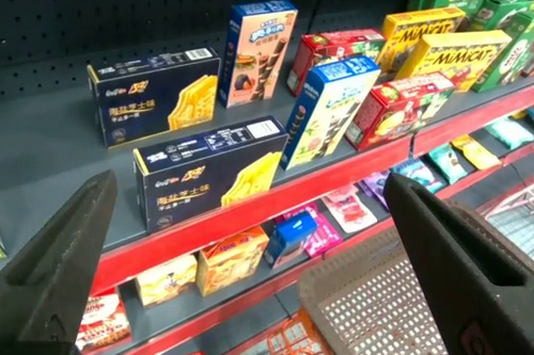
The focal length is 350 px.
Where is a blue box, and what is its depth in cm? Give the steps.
Location: (155, 92)
Edges: (98, 106), (216, 87)
Size in the image = √((216 - 98)² + (106 - 87)²) = 120 px
True size ≈ 16.8 cm
Depth = focal length · true size / size in the image = 350 · 16.8 / 120 = 49.0 cm
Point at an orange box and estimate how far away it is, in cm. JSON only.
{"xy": [228, 259], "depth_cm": 73.2}
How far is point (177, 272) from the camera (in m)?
0.72
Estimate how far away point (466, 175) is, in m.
1.19
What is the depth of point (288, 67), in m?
0.66
